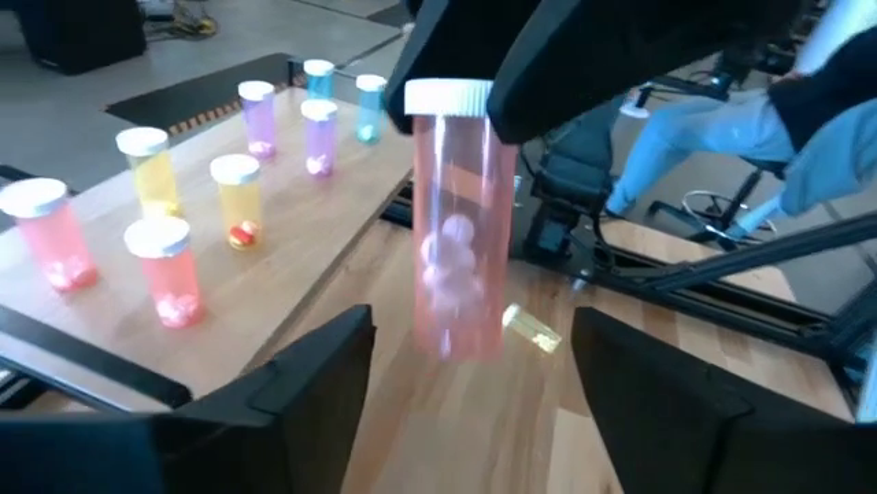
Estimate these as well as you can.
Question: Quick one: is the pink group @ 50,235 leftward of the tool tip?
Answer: Yes

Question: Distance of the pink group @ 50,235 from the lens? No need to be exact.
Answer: The camera is 0.24 metres from the pink group @ 50,235.

